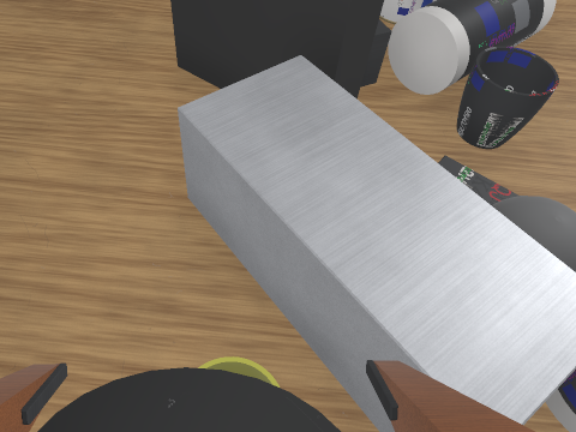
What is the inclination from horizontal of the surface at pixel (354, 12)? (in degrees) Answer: 89°
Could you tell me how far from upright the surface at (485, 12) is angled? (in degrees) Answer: 62°
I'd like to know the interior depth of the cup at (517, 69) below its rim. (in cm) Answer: 6 centimetres
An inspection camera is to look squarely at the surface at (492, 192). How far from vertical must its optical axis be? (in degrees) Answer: 0°
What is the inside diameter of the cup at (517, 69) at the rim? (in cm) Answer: 5 centimetres
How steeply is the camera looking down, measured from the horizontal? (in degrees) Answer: 53°
